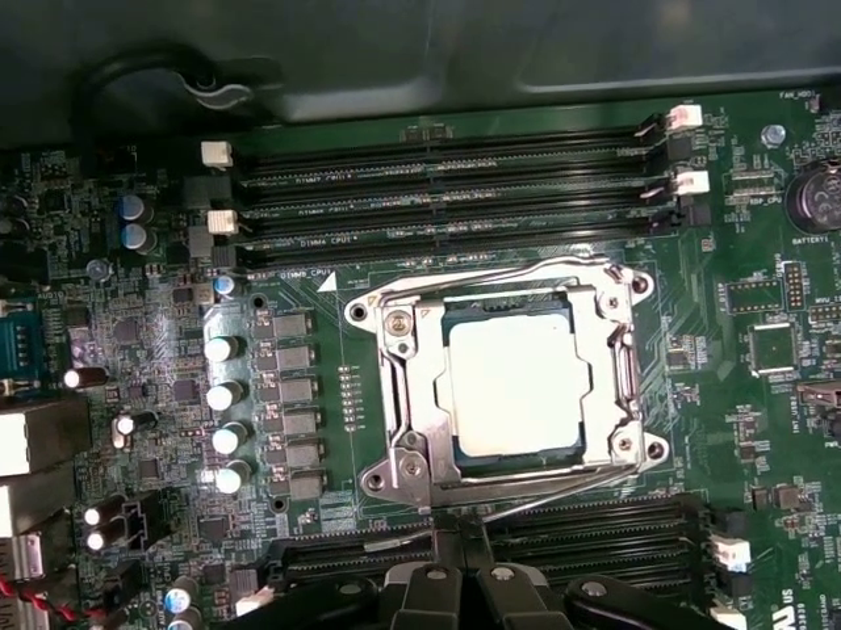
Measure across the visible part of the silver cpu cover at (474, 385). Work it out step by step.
Real size ~ 8.3 cm
Edge pixels: (383, 396), (636, 367)
Size in pixels = sqrt((636 - 383)**2 + (396 - 367)**2) = 255 px
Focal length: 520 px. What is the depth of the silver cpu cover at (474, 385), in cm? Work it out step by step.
Distance from the camera = focal length * real size / size in pixels = 520 * 8.3 / 255 = 16.9 cm
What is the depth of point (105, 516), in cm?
15.6
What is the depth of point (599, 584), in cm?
10.5
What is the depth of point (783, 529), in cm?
17.6
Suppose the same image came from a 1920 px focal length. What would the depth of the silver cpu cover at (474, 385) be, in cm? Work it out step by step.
Distance from the camera = focal length * real size / size in pixels = 1920 * 8.3 / 255 = 62.5 cm
